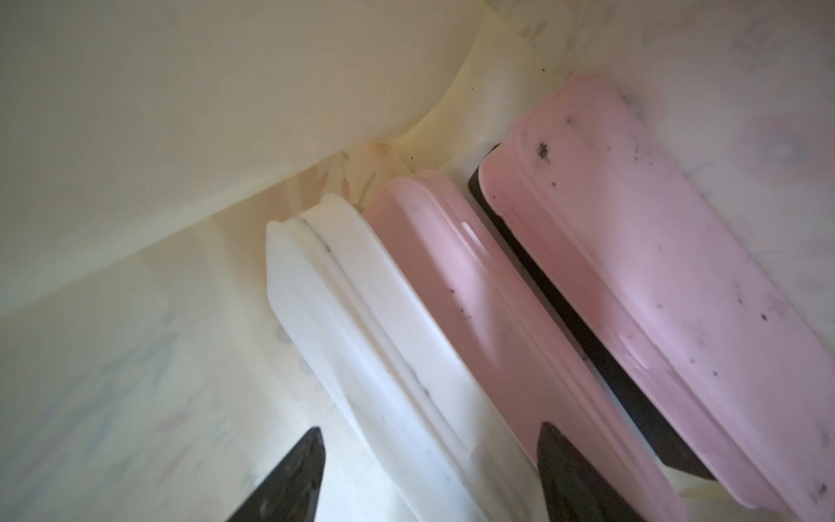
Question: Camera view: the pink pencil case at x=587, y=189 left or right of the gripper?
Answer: Right!

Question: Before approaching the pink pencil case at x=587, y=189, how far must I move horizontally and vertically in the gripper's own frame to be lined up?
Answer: Move the gripper 7.4 cm right and 5.9 cm up.

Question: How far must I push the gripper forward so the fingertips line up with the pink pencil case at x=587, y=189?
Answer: The pink pencil case at x=587, y=189 is 7.1 cm ahead.

